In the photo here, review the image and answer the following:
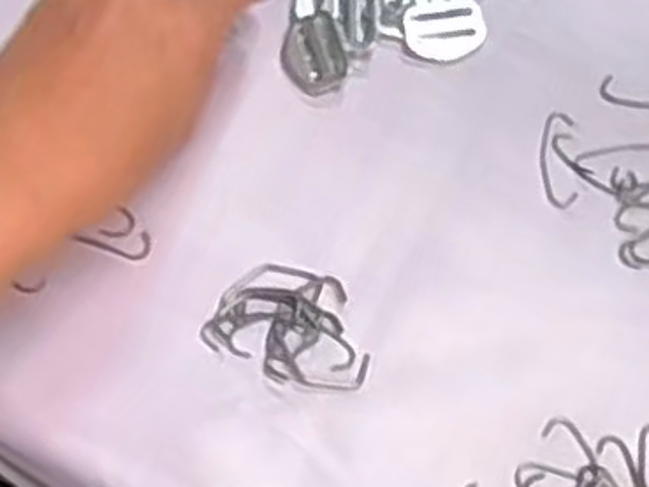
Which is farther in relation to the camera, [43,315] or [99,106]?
[43,315]

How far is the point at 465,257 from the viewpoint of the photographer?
16.07 inches

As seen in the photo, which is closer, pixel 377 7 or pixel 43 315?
pixel 43 315

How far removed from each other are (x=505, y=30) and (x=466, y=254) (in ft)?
0.326

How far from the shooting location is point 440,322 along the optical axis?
0.399 meters

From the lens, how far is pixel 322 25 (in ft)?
1.432

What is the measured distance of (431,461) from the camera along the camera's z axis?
382 mm

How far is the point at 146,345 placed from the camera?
393 mm

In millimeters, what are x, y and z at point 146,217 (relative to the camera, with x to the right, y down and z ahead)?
(-67, -10, 410)

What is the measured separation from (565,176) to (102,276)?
18.0cm

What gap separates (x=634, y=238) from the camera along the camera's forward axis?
41.2cm

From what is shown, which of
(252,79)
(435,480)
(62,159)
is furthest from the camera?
(252,79)

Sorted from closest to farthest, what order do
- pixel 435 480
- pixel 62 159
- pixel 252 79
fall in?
1. pixel 62 159
2. pixel 435 480
3. pixel 252 79

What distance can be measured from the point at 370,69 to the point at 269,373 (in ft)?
0.424

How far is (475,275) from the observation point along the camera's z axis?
405mm

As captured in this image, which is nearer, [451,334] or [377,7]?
[451,334]

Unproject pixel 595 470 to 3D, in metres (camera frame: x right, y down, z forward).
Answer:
(0.093, 0.078, 0.380)

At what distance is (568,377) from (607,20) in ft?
0.502

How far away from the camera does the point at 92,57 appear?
338 millimetres

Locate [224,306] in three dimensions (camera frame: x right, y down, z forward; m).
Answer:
(-0.036, 0.023, 0.398)

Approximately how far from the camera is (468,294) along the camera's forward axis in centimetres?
40.3

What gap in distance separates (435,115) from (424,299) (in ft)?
0.251
